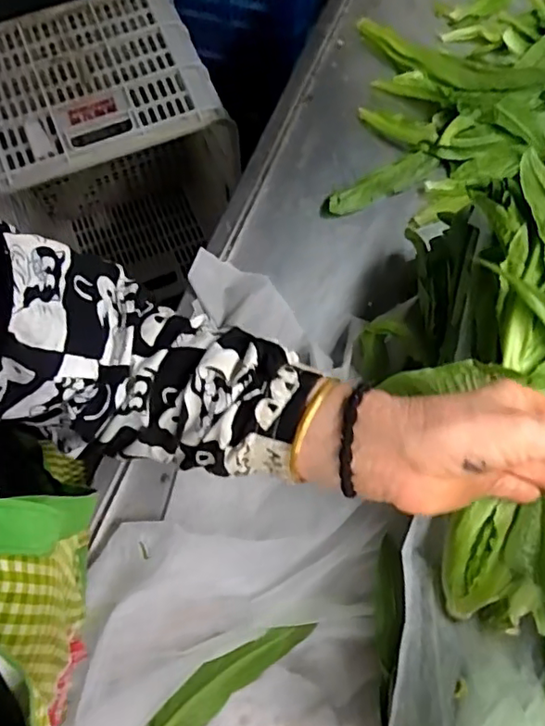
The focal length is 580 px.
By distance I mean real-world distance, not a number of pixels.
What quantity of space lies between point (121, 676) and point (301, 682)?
0.153 meters

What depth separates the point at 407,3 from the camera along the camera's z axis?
72.4cm

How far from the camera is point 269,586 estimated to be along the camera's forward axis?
0.505 meters

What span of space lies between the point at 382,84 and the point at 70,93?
566 mm

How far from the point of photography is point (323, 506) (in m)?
0.516

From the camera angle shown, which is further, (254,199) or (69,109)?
(69,109)

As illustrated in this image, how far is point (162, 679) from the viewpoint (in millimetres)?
486

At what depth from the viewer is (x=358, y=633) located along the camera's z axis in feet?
1.699

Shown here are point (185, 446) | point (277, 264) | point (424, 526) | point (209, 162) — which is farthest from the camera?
point (209, 162)

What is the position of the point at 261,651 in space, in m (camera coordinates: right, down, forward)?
(-0.009, 0.246, 0.499)

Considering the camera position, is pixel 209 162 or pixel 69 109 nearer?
pixel 69 109

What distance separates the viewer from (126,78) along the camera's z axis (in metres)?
0.972

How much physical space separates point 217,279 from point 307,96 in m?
0.255

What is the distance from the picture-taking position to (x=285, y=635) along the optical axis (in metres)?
0.501

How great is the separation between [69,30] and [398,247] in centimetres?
74.0

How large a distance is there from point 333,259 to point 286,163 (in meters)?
0.129

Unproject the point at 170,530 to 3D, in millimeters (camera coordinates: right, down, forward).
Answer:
(-91, 148, 513)

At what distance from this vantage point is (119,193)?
1.495 meters

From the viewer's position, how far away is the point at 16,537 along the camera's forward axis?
0.250 m

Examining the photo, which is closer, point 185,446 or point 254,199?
point 185,446

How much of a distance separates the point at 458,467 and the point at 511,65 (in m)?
0.580

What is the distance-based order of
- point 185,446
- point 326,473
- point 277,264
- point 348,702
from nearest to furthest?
point 326,473 → point 185,446 → point 348,702 → point 277,264

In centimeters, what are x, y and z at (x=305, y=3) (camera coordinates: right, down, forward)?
(6.1, -67.8, 109.0)
